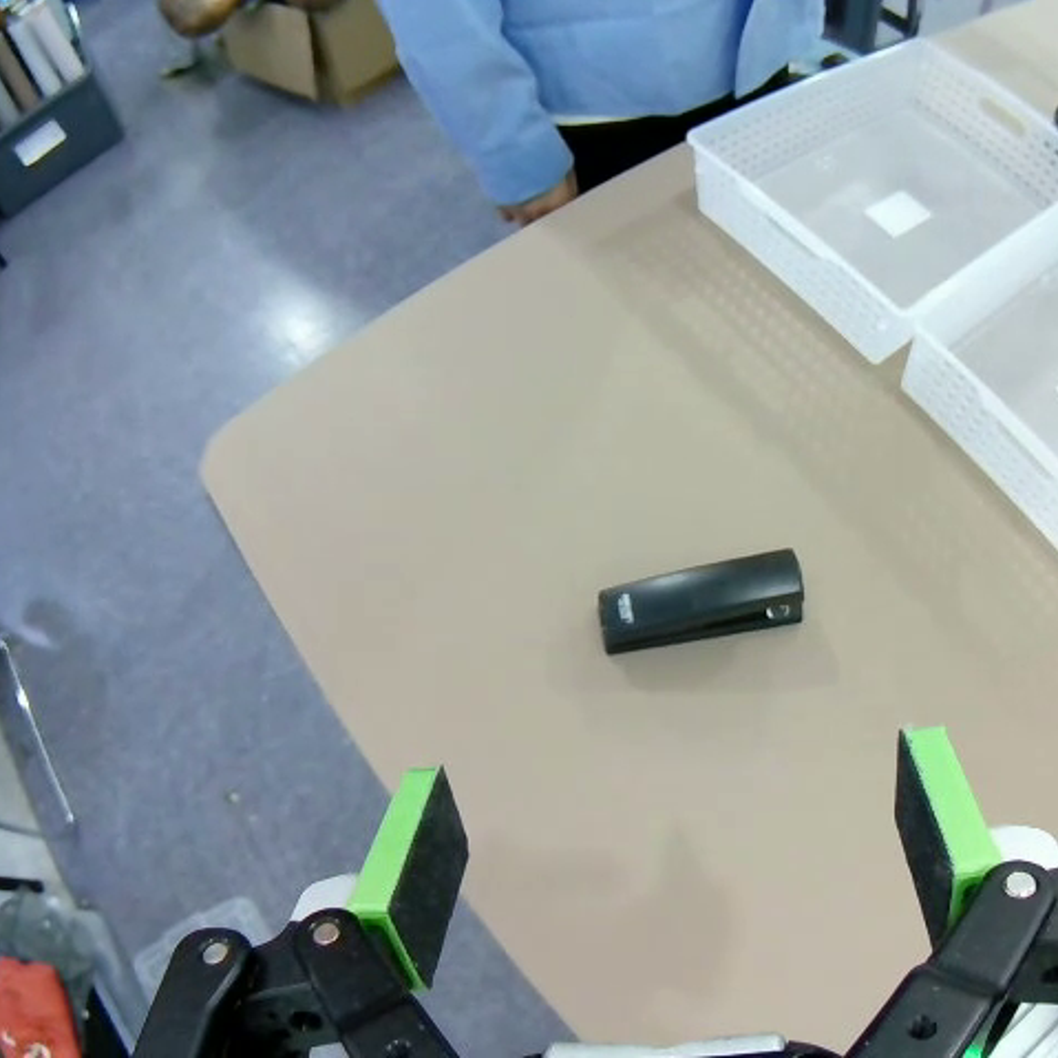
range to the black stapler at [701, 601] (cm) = 43.4
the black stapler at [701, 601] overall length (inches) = 4.5
